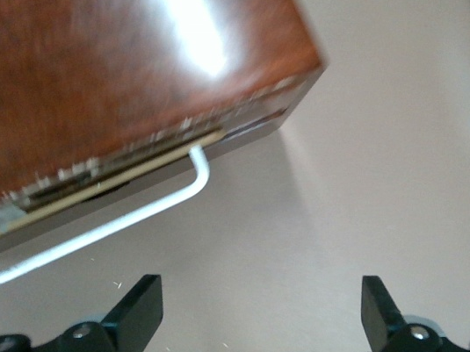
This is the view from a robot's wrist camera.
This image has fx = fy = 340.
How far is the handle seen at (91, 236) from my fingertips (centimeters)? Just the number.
15.5
